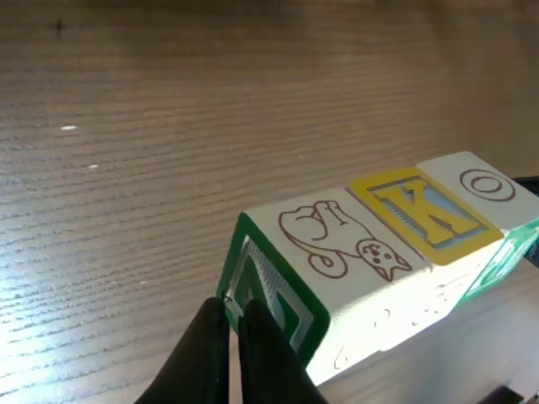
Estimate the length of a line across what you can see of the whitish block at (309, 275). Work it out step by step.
True span ≈ 4.4 cm
Endpoints: (241, 215), (389, 346)
Span in the image = √((389 − 241)² + (346 − 215)²) = 198 px
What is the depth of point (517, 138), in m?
0.374
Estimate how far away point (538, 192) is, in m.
0.136
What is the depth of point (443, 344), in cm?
38.7
